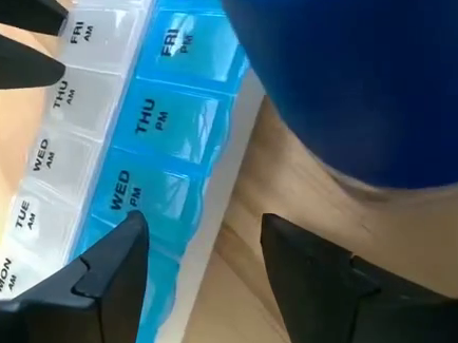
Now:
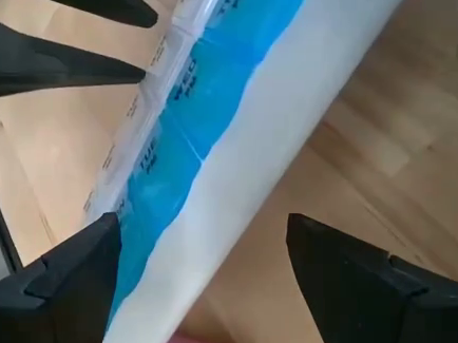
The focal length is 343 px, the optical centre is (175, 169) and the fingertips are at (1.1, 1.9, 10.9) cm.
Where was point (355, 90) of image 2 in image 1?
[243, 185]
